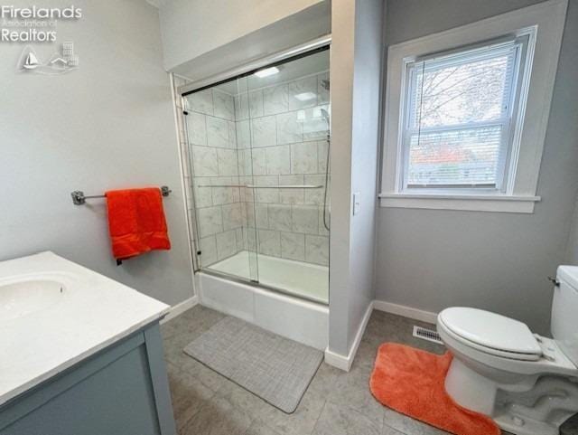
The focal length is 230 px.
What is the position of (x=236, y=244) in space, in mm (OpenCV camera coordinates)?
(-597, 306, 2623)

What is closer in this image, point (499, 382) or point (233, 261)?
point (499, 382)

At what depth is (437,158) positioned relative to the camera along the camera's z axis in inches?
66.8

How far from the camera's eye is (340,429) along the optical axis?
1.11m

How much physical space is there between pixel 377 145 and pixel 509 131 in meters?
0.78

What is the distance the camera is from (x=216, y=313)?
207cm

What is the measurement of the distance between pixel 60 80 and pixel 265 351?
81.8 inches

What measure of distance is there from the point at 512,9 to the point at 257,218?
2409mm

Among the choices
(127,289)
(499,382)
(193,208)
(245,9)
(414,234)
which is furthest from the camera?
(193,208)

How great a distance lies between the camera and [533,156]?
139 cm

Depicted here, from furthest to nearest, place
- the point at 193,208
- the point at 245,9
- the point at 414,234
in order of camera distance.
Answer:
the point at 193,208 → the point at 414,234 → the point at 245,9

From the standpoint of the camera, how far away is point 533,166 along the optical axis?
4.57ft

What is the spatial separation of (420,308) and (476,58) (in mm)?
1817

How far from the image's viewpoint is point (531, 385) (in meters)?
1.06

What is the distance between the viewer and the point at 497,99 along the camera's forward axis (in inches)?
58.5

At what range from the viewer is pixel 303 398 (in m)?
1.27

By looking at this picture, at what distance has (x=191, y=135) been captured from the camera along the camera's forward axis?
6.90 feet

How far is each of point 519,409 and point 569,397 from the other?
200mm

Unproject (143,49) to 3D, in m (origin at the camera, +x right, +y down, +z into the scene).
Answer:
(-1.06, -1.23, 1.69)

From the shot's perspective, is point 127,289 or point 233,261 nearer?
point 127,289

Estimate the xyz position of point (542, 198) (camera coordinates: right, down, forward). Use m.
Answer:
(1.52, -0.11, 1.39)

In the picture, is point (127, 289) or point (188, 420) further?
point (188, 420)

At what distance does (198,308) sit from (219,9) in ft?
7.53
